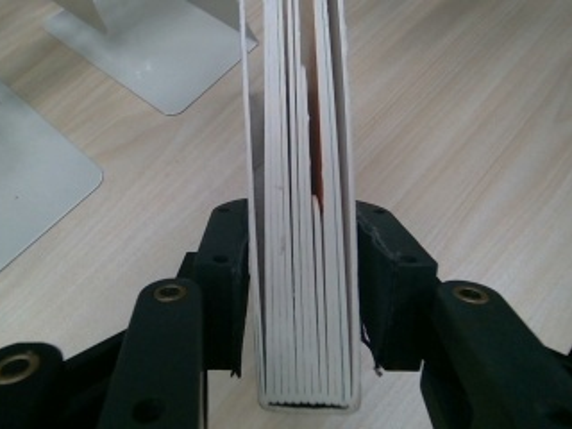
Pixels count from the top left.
[INFO] camera-to-spot at pixel (336, 263) distance: 7.8 cm
[INFO] the spot at pixel (397, 156) depth: 23.5 cm
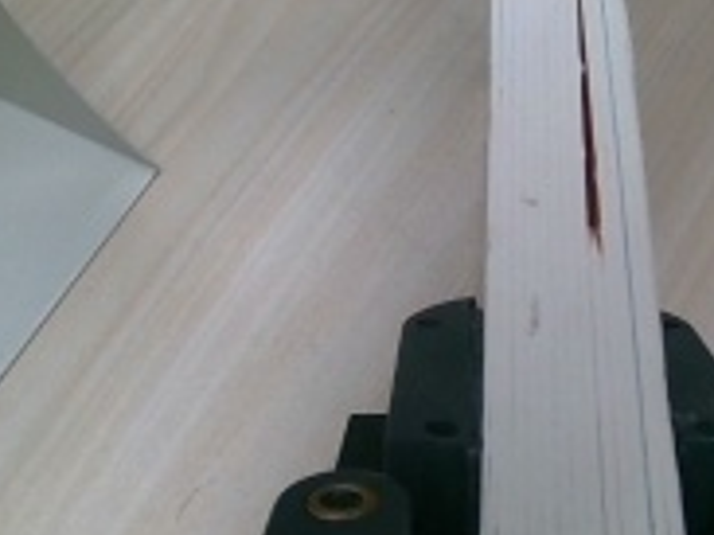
[INFO] camera-to-spot at pixel (119, 130) distance: 26.9 cm
[INFO] the spot at pixel (87, 56) depth: 28.5 cm
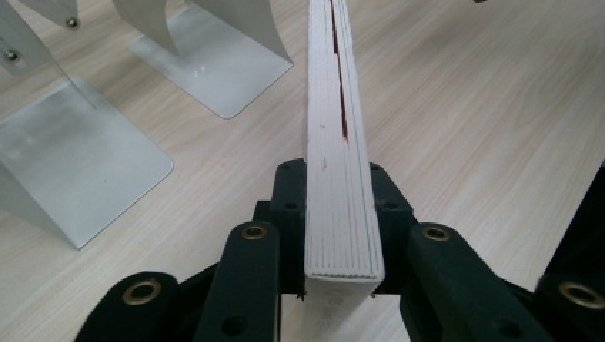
[INFO] camera-to-spot at pixel (59, 91) distance: 26.3 cm
[INFO] the spot at pixel (199, 106) depth: 26.1 cm
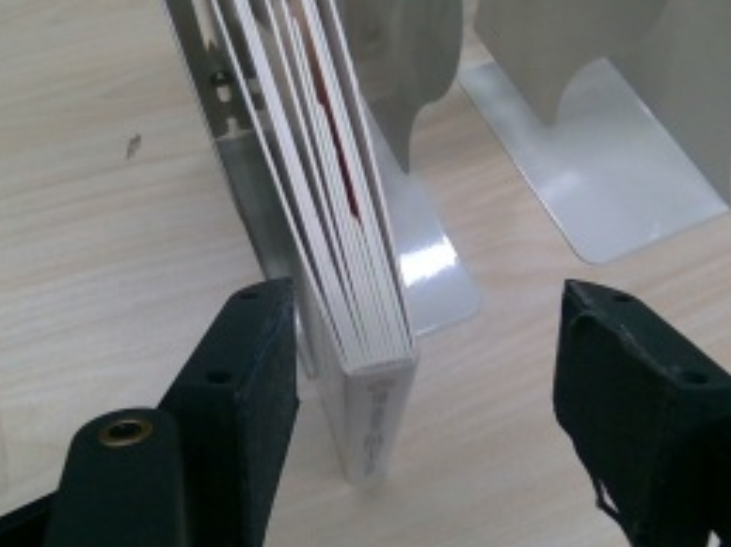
[INFO] camera-to-spot at pixel (540, 117) distance: 30.1 cm
[INFO] the spot at pixel (165, 176) depth: 30.8 cm
